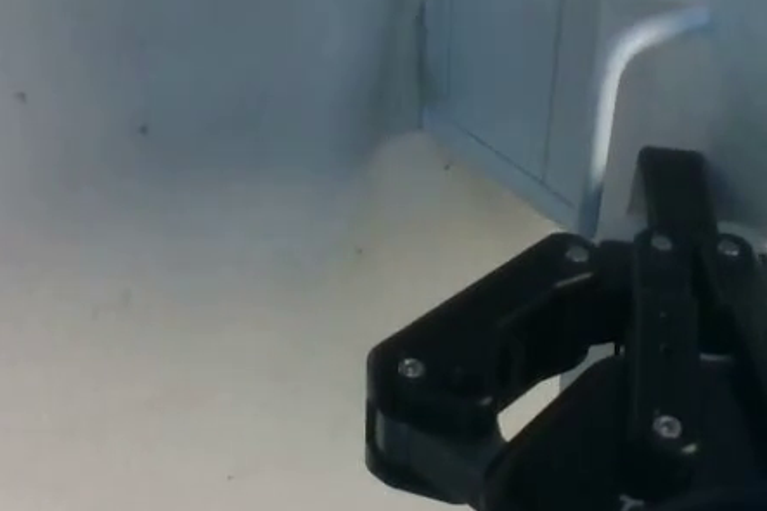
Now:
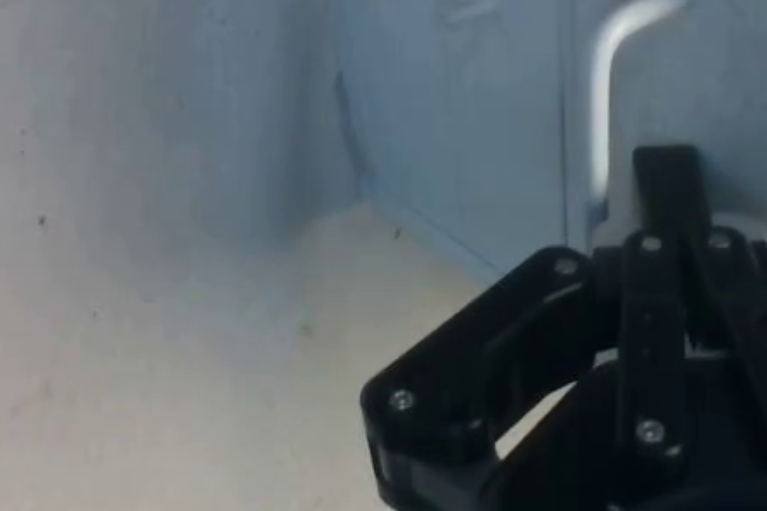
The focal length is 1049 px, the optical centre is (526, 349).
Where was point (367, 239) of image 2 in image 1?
[421, 171]
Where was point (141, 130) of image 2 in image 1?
[243, 47]
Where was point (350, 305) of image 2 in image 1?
[396, 233]
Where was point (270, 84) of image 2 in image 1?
[362, 11]
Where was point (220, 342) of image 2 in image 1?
[280, 261]
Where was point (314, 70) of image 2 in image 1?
[401, 1]
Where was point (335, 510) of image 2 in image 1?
[352, 430]
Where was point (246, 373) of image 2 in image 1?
[297, 293]
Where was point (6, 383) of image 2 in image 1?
[85, 288]
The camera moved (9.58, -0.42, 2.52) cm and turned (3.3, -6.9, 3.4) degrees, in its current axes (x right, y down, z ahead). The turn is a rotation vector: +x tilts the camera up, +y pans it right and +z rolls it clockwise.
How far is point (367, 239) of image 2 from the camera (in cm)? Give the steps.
In image 1: (421, 171)
Lens distortion: small
Without the rotation = (421, 171) rotated by (-3.3, 6.9, -3.4) degrees = (540, 236)
Parallax in x = 540 - 367 = 173 px
Pixels from centre = 540 - 526 = 14 px
Depth = (focal length × move right - pixels from centre × move ahead) / parallax = (1049 × 9.58 - 14 × 2.52) / 173 = (10049.42 - 35.28) / 173 = 10014.14 / 173 = 57.9 cm
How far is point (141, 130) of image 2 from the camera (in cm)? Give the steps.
In image 1: (243, 47)
Lens distortion: small
Without the rotation = (243, 47) rotated by (-3.3, 6.9, -3.4) degrees = (363, 131)
Parallax in x = 363 - 141 = 222 px
Pixels from centre = 363 - 526 = -163 px
Depth = (focal length × move right - pixels from centre × move ahead) / parallax = (1049 × 9.58 - (-163) × 2.52) / 222 = (10049.42 - (-410.76)) / 222 = 10460.18 / 222 = 47.1 cm
